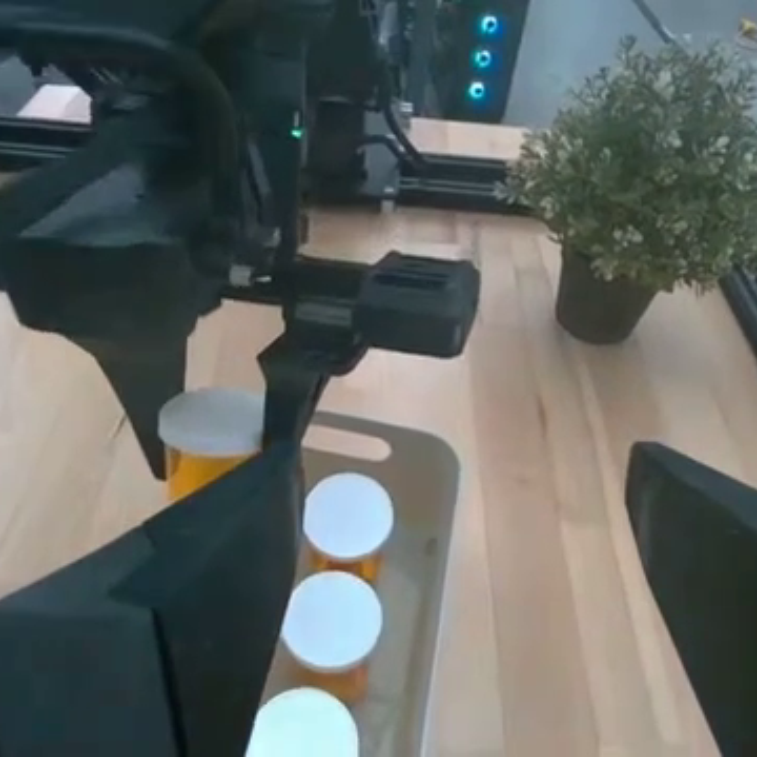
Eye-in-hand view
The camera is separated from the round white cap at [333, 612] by 29.7 cm.
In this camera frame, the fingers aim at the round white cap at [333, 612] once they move down.
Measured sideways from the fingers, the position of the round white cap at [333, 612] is 4.0 cm left.
